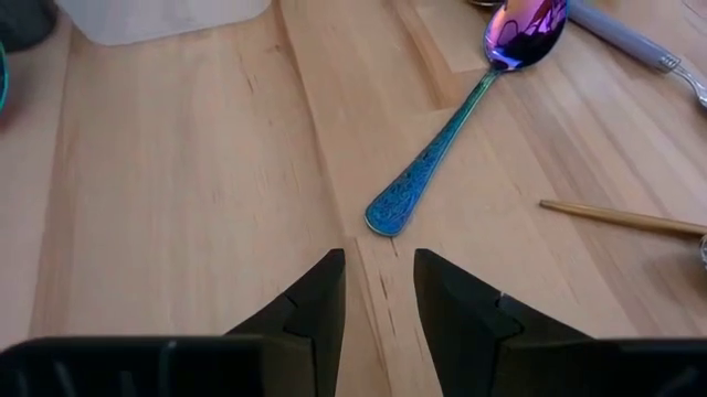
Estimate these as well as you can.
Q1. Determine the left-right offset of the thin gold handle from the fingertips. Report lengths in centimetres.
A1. right by 13.9

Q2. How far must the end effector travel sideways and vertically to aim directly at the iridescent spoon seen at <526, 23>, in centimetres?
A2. right by 9.7; up by 8.1

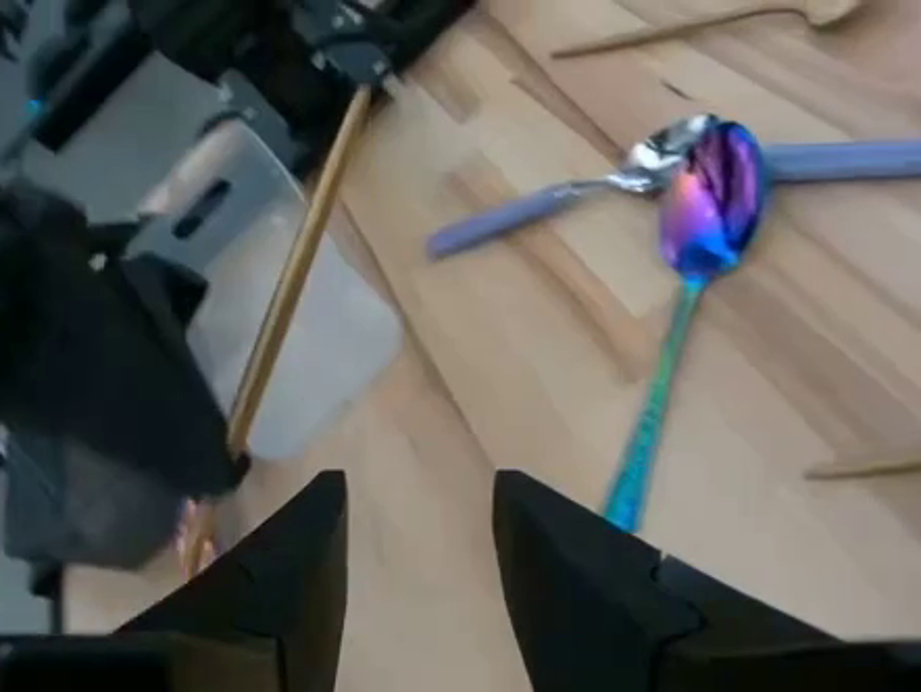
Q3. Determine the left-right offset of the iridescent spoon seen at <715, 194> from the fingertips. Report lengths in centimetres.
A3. right by 13.9

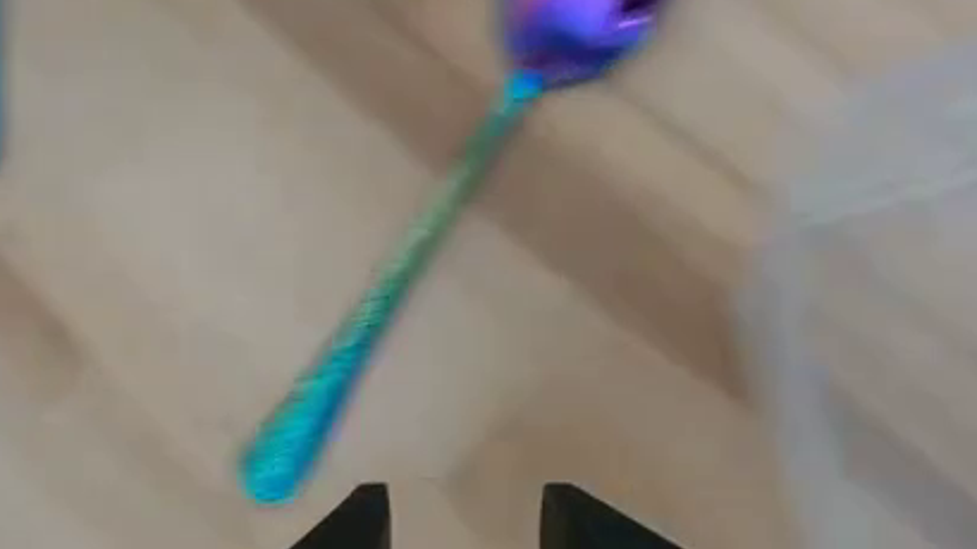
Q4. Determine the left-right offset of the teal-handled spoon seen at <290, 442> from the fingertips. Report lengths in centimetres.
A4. left by 4.5

